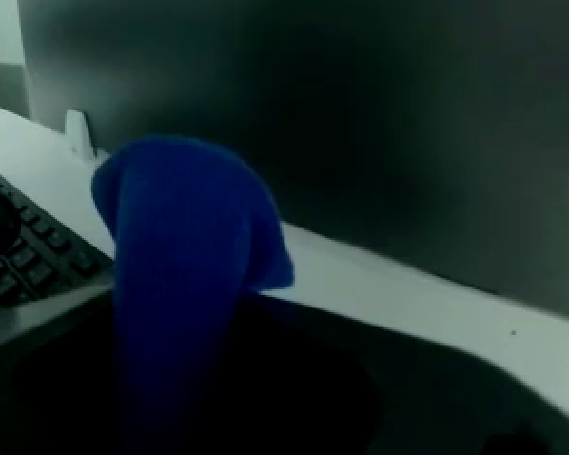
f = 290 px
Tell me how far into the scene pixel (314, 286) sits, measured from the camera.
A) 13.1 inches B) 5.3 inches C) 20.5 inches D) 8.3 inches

D) 8.3 inches

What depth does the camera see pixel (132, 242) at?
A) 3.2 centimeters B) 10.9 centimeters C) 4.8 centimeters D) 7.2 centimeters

D) 7.2 centimeters

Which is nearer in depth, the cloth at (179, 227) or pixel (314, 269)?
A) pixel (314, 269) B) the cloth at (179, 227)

B) the cloth at (179, 227)

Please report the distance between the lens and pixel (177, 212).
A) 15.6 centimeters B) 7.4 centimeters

B) 7.4 centimeters

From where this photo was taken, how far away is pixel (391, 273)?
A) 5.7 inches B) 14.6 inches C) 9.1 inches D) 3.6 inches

C) 9.1 inches

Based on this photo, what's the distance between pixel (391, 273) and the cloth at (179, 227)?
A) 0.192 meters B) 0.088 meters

A) 0.192 meters

